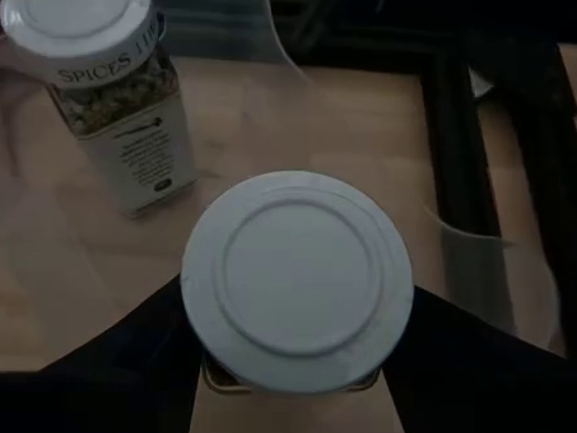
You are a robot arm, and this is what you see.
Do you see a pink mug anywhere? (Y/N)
N
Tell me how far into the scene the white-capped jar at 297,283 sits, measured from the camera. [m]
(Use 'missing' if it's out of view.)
0.079
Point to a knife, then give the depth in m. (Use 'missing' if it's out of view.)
missing
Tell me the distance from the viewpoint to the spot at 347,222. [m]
0.085
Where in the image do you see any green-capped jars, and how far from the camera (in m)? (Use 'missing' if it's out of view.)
missing
